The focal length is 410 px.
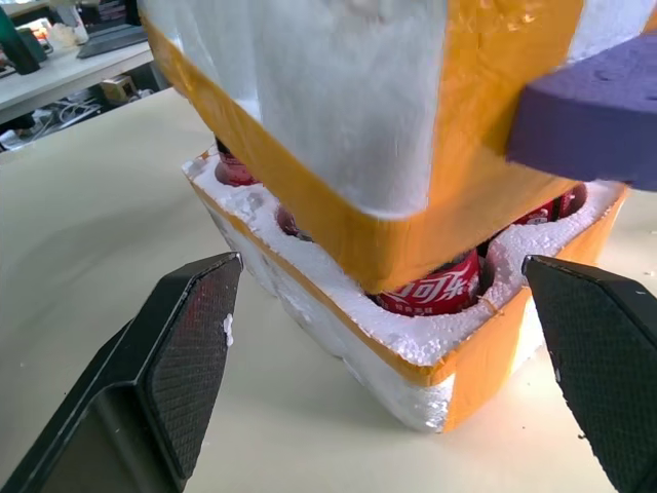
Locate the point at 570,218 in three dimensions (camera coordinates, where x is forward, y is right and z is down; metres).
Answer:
(0.149, 0.091, -0.010)

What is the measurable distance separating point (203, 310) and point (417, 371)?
0.274 ft

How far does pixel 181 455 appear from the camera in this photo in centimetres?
6.7

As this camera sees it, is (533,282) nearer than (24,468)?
No

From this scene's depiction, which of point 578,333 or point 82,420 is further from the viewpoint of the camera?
point 578,333

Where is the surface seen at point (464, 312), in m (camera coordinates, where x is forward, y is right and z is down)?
(0.139, 0.048, 0.023)

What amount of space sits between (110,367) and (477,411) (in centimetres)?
19.2

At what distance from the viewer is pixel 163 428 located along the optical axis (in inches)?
2.41

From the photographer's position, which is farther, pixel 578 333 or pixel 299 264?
pixel 299 264

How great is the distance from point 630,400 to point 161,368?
0.07 metres

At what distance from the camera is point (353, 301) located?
0.527ft

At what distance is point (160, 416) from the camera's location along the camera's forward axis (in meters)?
0.06

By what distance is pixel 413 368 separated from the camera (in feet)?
0.44

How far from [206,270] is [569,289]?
7.7 cm

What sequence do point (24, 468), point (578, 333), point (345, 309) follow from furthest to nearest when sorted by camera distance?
point (345, 309) → point (578, 333) → point (24, 468)

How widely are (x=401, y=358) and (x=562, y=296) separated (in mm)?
62

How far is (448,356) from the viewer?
5.16 inches

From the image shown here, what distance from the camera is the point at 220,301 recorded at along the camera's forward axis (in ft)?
0.29

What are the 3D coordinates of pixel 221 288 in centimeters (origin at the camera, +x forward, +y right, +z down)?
(8.9, -2.3, 0.9)

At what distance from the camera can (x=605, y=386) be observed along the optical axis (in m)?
0.07

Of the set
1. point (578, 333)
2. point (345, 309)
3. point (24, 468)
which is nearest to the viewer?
point (24, 468)

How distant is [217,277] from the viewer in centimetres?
8.7

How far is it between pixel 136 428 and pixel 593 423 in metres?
0.08
